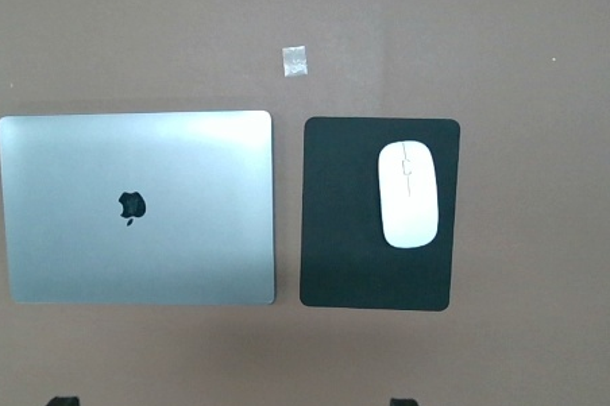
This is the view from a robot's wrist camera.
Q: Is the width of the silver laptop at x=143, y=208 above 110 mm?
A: yes
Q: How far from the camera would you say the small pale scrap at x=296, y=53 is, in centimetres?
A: approx. 54.8 cm
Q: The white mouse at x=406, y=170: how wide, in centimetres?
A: approx. 5.7 cm
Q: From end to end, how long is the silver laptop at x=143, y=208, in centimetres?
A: approx. 30.3 cm
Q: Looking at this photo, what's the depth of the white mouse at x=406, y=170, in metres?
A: approx. 0.538 m
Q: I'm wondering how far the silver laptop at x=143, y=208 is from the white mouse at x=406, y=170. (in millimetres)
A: approx. 284 mm
